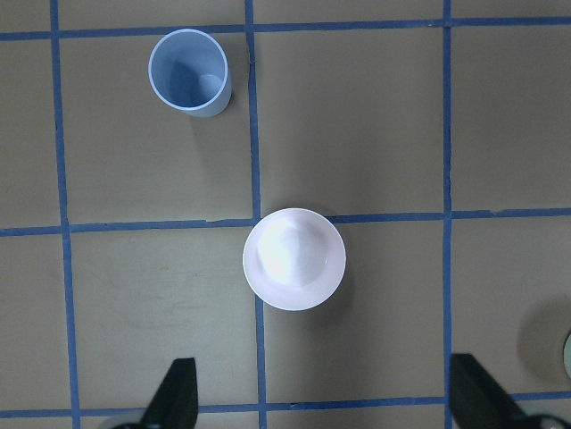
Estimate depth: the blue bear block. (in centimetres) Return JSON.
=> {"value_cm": null}
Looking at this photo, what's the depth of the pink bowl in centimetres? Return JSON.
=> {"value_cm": 51.7}
